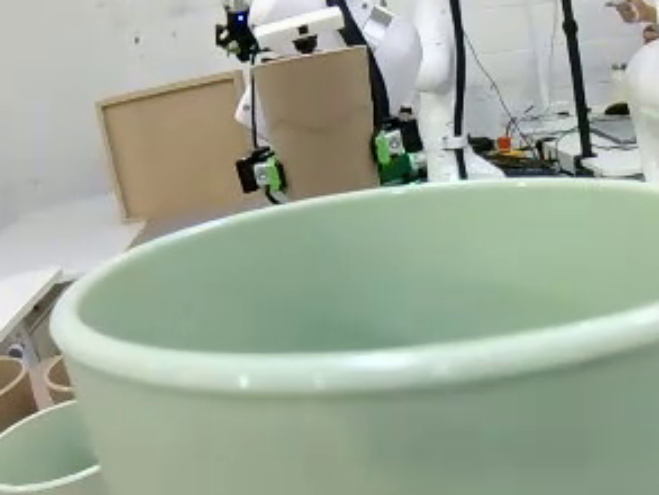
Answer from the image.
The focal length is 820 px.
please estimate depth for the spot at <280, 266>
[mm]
120
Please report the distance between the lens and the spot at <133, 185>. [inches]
92.7
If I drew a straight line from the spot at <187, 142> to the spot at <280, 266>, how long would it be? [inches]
89.0
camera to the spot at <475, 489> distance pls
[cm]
5.8
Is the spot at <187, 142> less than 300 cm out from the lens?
Yes
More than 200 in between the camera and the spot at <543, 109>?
No
